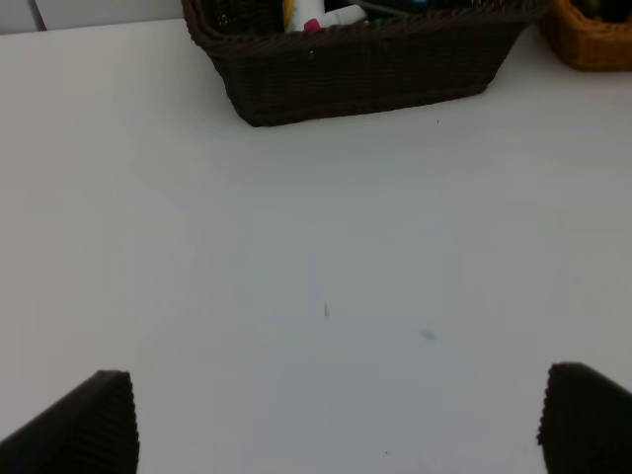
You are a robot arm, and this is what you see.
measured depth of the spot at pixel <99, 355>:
0.40 m.
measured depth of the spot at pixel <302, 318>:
0.42 m.
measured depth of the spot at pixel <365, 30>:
0.46 m.
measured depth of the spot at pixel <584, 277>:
0.45 m.
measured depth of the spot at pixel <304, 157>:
0.52 m.
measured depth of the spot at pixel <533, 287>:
0.45 m.
